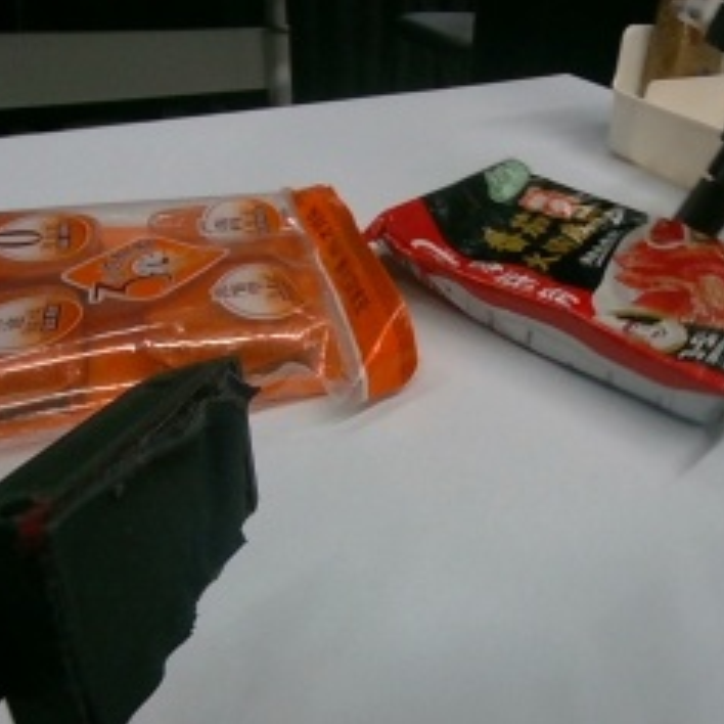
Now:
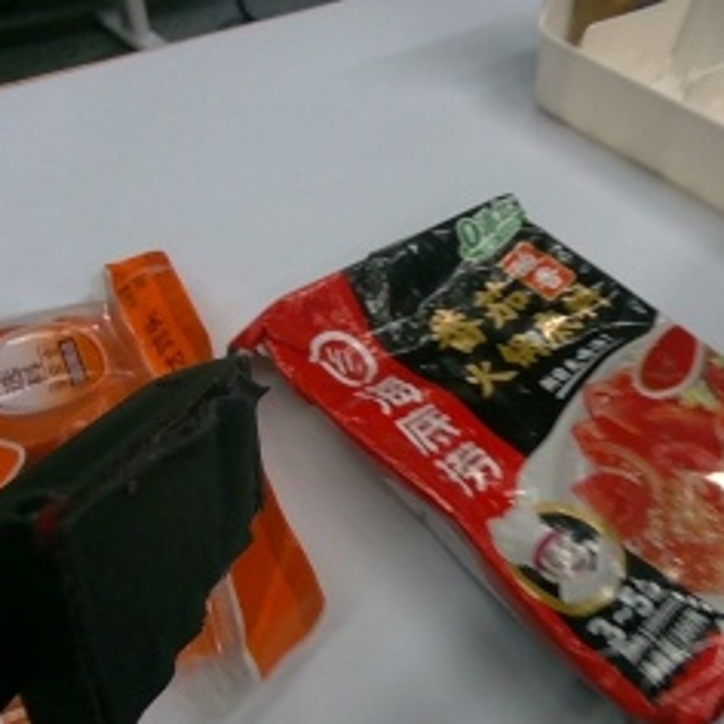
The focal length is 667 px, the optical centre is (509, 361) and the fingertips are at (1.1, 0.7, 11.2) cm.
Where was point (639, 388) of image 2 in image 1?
[654, 245]
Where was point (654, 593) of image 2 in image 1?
[713, 336]
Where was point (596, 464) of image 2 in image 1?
[642, 289]
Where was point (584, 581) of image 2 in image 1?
[663, 339]
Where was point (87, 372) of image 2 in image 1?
[268, 227]
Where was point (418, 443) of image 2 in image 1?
[516, 287]
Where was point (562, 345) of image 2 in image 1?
[586, 239]
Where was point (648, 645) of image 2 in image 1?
[721, 355]
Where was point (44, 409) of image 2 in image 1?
[237, 242]
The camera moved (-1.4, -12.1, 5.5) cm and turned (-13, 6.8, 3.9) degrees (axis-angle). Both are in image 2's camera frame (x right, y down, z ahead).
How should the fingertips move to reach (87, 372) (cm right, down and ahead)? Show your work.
In image 1: (268, 227)
Lens distortion: small
With the camera's turn undone = (268, 227) rotated by (13, -6.8, -3.9) degrees = (136, 69)
Parallax in y = 69 - 372 = -303 px
Pixels from centre = 69 - 361 = -292 px
Depth = (focal length * move down - pixels from centre * move ahead) / parallax = (667 * (-12.1) - (-292) * 5.5) / (-303) = (-8070.7 - (-1606)) / (-303) = -6464.7 / (-303) = 21.3 cm
Right of the camera = (x - centre x) * depth / focal length = (87 - 509) * 21.3 / 667 = -13.5 cm
Down from the camera = (y - centre y) * depth / focal length = (372 - 361) * 21.3 / 667 = 0.4 cm
From the fingertips = (right, down, depth) - fingertips = (-13.5, 0.4, 21.3) - (1.1, 0.7, 11.2) = (-14.6, -0.3, 10.1) cm
Would the fingertips close on that exact spot? no
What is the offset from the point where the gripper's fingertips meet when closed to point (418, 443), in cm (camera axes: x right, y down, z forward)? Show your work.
In image 1: (516, 287)
Lens distortion: small
With the camera's turn undone = (516, 287) rotated by (13, -6.8, -3.9) degrees = (424, 128)
Parallax in y = 128 - 443 = -315 px
Pixels from centre = 128 - 361 = -233 px
Depth = (focal length * move down - pixels from centre * move ahead) / parallax = (667 * (-12.1) - (-233) * 5.5) / (-315) = (-8070.7 - (-1281.5)) / (-315) = -6789.2 / (-315) = 21.6 cm
Right of the camera = (x - centre x) * depth / focal length = (418 - 509) * 21.6 / 667 = -2.9 cm
Down from the camera = (y - centre y) * depth / focal length = (443 - 361) * 21.6 / 667 = 2.7 cm
From the fingertips = (right, down, depth) - fingertips = (-2.9, 2.7, 21.6) - (1.1, 0.7, 11.2) = (-4.0, 2.0, 10.4) cm
Would the fingertips close on that exact spot? no
